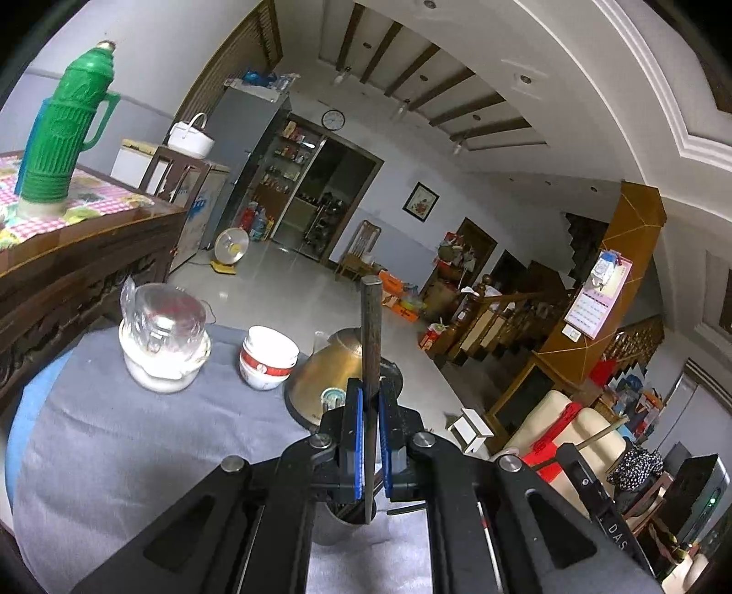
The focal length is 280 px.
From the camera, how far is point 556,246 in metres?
4.746

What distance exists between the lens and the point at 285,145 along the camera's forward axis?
3754 millimetres

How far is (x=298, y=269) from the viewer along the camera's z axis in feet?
12.016

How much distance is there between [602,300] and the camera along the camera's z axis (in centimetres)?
156.2

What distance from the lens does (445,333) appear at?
3328 millimetres

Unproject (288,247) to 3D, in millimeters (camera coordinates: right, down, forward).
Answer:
(-1237, -1068, 4379)

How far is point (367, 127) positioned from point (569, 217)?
3.731m

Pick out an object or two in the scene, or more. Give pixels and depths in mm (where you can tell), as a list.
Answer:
- metal utensil cup [341, 526]: 284 mm
- wrapped glass [163, 338]
- carved wooden table [69, 274]
- dark chopstick [369, 329]: 97 mm
- green thermos [60, 137]
- red-and-white bowl [268, 361]: 508 mm

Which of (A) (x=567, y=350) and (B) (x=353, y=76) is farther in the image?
(B) (x=353, y=76)

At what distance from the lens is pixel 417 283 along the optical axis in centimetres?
503.7

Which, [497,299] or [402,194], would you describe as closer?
[497,299]

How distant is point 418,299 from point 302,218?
249.9cm

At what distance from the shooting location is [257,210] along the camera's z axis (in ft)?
12.282

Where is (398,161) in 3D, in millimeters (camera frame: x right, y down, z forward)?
(552, -2482, 4110)

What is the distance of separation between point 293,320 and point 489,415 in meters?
1.898

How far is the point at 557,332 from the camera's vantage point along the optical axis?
1.890 m

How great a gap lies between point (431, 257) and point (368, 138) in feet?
7.722

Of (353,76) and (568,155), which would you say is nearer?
(568,155)
